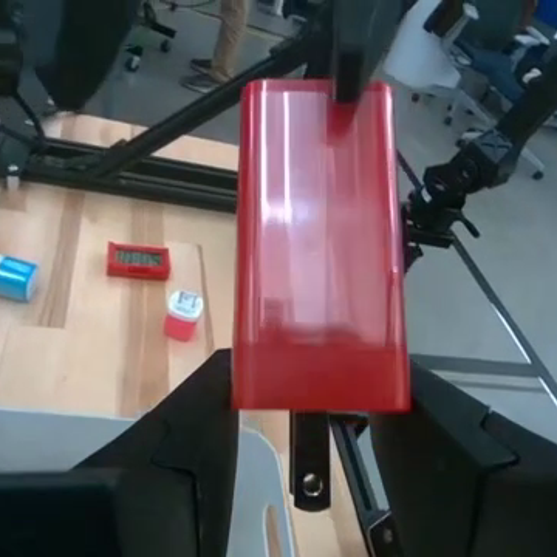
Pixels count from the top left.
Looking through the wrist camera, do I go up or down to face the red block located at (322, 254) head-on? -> up
